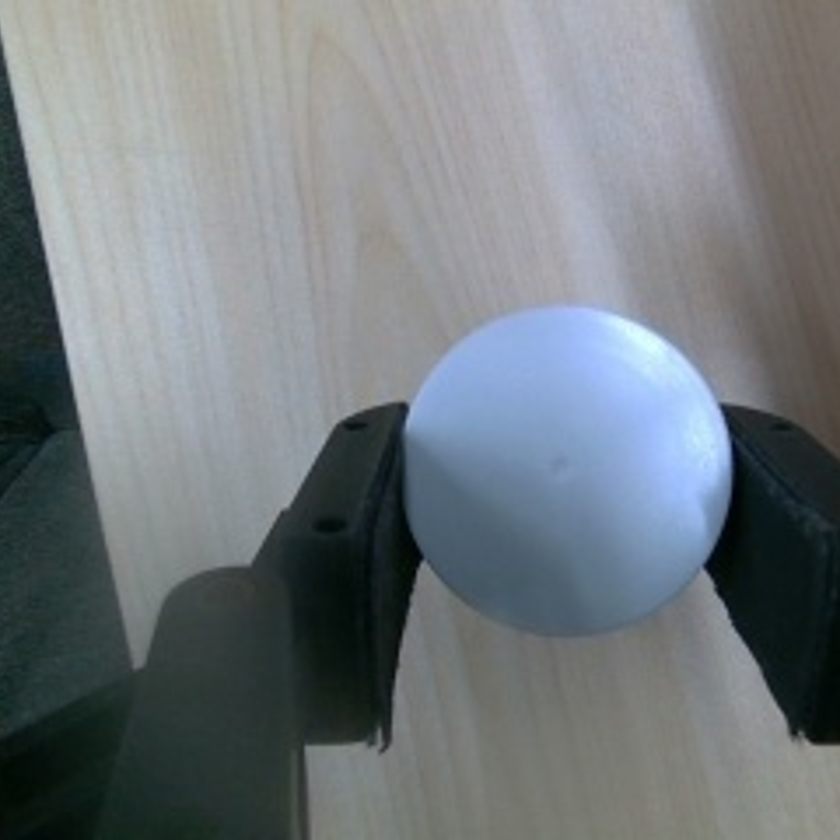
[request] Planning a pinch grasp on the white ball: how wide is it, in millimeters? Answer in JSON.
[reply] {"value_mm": 35}
